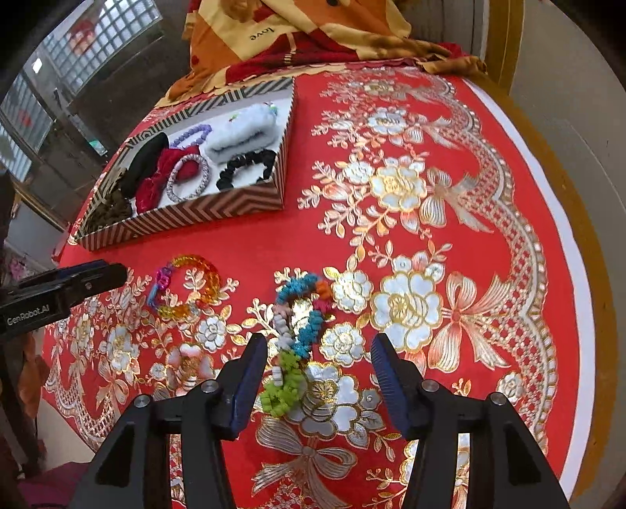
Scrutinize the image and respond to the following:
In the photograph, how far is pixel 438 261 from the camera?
0.159 meters

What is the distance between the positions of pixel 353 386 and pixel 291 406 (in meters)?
0.041

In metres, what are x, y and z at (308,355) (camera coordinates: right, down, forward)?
(-0.004, 0.050, 0.149)

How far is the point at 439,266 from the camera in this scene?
6.19 inches

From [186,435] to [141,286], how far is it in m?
0.206

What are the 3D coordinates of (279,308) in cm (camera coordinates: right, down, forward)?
(-2.4, 2.1, 16.1)

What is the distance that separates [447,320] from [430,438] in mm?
108

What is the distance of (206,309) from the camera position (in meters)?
0.176

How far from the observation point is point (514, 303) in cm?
13.5

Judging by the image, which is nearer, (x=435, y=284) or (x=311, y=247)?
(x=435, y=284)

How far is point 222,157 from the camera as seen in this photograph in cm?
22.8

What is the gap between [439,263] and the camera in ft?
0.518

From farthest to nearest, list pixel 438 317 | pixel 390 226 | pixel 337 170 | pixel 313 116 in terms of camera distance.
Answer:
pixel 313 116, pixel 337 170, pixel 390 226, pixel 438 317

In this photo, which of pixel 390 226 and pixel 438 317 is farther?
pixel 390 226

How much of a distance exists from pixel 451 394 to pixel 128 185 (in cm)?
38.9

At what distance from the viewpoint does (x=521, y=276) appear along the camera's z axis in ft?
0.461

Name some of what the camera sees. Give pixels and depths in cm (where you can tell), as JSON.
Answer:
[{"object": "striped box", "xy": [204, 217], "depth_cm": 20.0}, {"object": "multicoloured fuzzy coil band", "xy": [297, 333]}]

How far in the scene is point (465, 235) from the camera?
0.162m
